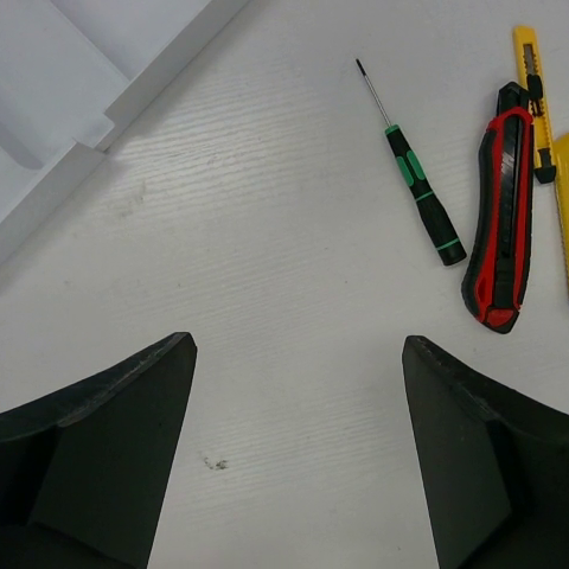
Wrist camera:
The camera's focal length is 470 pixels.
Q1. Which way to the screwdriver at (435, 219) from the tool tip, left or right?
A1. right

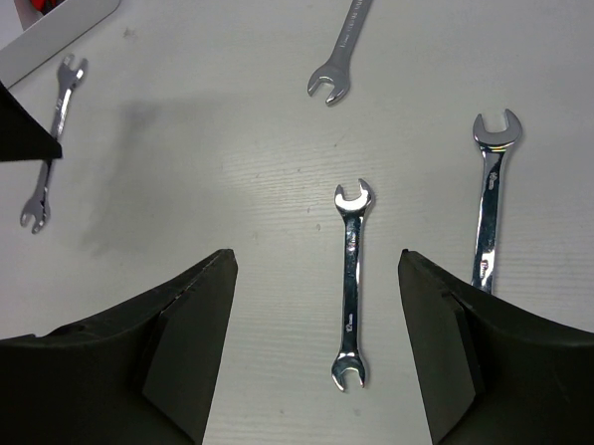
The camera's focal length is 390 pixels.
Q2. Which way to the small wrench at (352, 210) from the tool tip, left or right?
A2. right

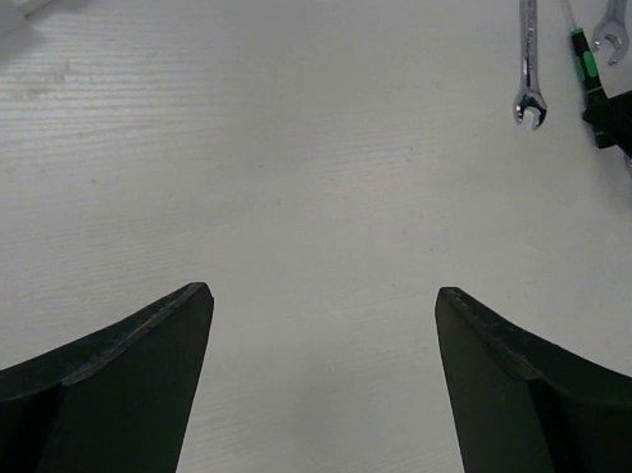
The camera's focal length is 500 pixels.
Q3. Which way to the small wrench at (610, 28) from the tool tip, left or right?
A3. right

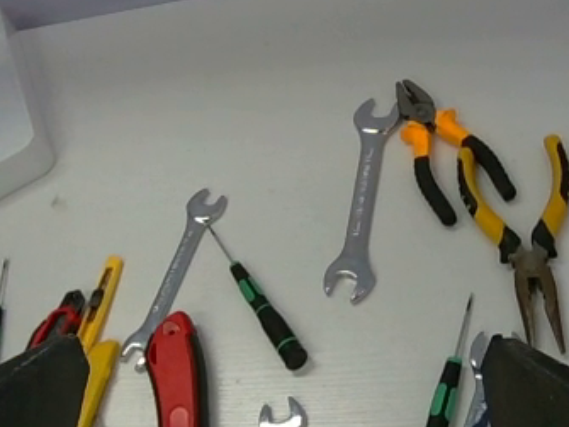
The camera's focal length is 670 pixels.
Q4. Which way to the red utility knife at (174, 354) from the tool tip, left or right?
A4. left

